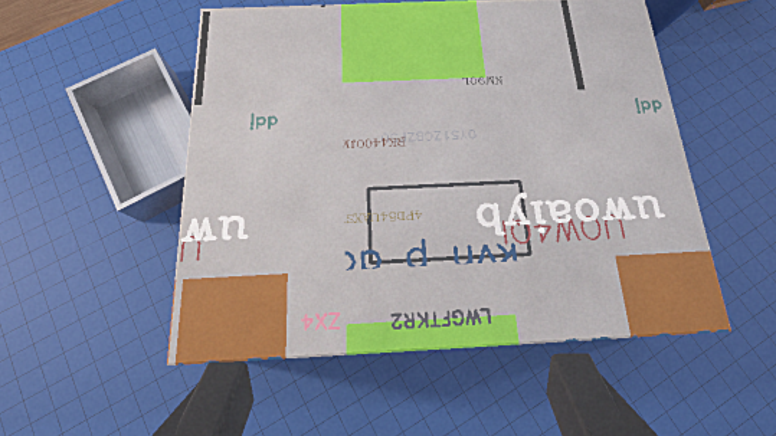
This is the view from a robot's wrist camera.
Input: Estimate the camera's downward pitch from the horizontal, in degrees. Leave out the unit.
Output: 76
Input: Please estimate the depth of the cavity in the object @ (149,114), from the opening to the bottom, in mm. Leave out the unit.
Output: 20
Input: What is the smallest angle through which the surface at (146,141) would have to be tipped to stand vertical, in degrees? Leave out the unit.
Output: 90
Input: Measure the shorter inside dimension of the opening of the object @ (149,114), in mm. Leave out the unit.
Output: 42
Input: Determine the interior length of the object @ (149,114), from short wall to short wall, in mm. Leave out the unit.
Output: 68
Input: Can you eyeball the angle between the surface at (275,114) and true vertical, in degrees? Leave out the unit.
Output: 90
